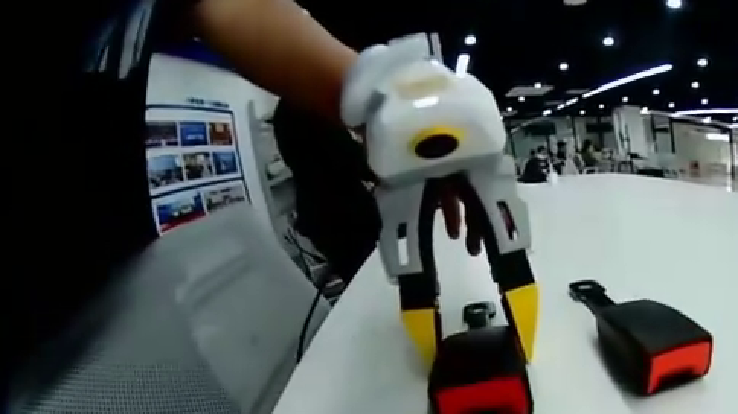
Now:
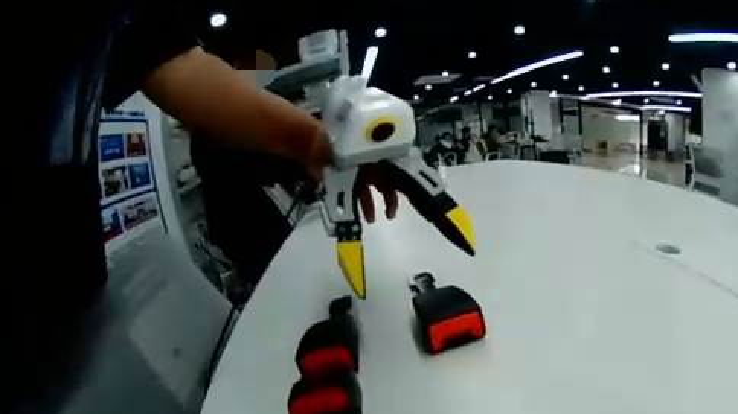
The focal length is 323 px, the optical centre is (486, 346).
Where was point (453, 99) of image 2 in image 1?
[546, 113]
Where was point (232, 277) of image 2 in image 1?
[324, 270]
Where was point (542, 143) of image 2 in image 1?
[638, 161]
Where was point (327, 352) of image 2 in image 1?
[489, 382]
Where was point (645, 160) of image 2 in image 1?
[737, 182]
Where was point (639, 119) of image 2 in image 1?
[729, 138]
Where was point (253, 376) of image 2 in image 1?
[349, 396]
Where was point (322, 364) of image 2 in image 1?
[478, 400]
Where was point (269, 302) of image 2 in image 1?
[371, 297]
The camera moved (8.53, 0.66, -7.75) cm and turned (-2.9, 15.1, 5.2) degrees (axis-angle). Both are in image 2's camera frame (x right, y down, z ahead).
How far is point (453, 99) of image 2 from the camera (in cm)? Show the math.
Match in image 1: (546, 113)
Lens distortion: too large to triangulate
Estimated depth ≈ 497.1 cm
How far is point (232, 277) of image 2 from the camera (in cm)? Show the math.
Match in image 1: (324, 270)
Lens distortion: too large to triangulate
Estimated depth ≈ 123.5 cm
